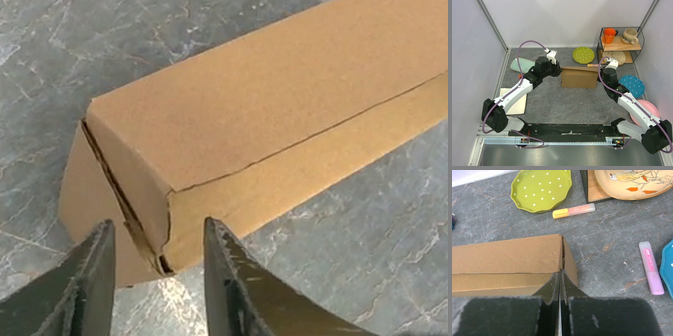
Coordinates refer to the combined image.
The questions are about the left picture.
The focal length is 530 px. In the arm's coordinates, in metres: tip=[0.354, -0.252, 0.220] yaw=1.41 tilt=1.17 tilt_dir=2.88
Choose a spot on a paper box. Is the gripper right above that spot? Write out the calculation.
Paper box: at (319, 97)
Where the gripper would land: (132, 250)
Error right in the picture ~ 0.063 m
Error up in the picture ~ 0.054 m
Picture right, in the arm's axes = (cos(yaw), sin(yaw)) = (cos(1.41), sin(1.41)) = (0.160, 0.987)
Picture up, in the arm's axes = (-sin(yaw), cos(yaw)) = (-0.987, 0.160)
Move = error right * picture right + error up * picture up = 0.063 * (0.160, 0.987) + 0.054 * (-0.987, 0.160) = (-0.043, 0.071) m
New position = tip + move = (0.354, -0.252) + (-0.043, 0.071) = (0.311, -0.181) m
Distance to move = sqrt((-0.043)**2 + 0.071**2) = 0.083 m
Lined up (within 0.02 m)? 0.083 >= 0.02, so no
